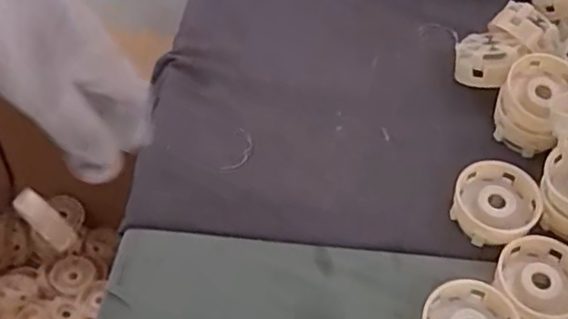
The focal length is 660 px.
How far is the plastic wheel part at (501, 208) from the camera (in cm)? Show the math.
Endpoints: (451, 203), (542, 203)
Actual size ≈ 7.2 cm
Size in the image = 542 − 451 = 91 px
Distance = focal length × actual size / size in the image = 660 × 7.2 / 91 = 52.2 cm
